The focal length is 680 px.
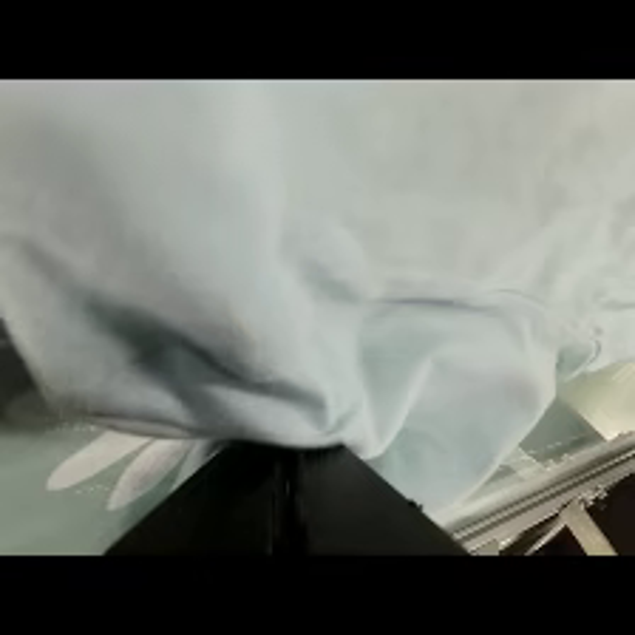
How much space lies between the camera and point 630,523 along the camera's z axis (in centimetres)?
59.1
